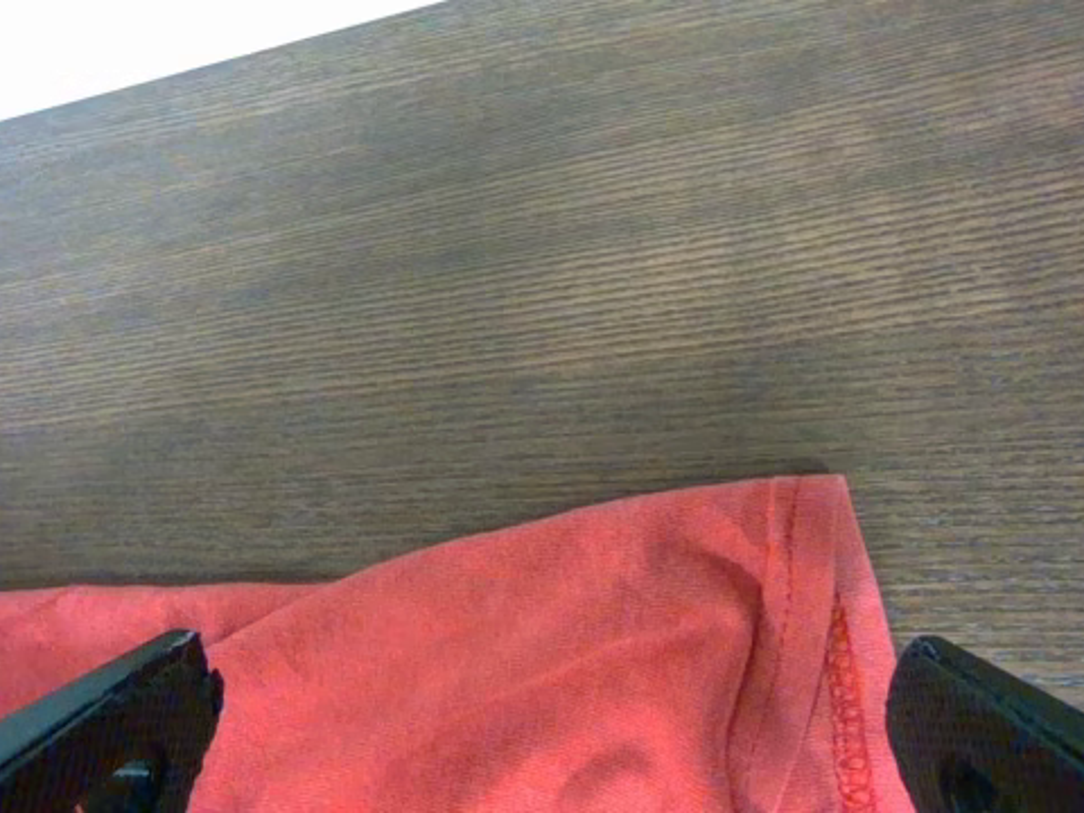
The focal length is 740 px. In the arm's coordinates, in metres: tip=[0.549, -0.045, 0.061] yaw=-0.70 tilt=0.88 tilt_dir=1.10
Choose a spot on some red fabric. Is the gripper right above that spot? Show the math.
Red fabric: pixel (619, 656)
Spot straight below the gripper: (636, 695)
Gap right in the image ≈ -0.004 m
Gap up in the image ≈ 0.007 m
Image right, in the arm's axes = (cos(yaw), sin(yaw)) = (cos(-0.70), sin(-0.70)) = (0.765, -0.644)
Image up, in the arm's axes = (-sin(yaw), cos(yaw)) = (0.644, 0.765)
Move = gap right × image right + gap up × image up = -0.004 × (0.765, -0.644) + 0.007 × (0.644, 0.765) = (0.001, 0.008) m
New position = tip + move = (0.549, -0.045) + (0.001, 0.008) = (0.550, -0.037) m
Length of the move = √(0.001² + 0.008²) = 0.008 m
Lined up (within 0.02 m)? 0.008 < 0.02, so yes
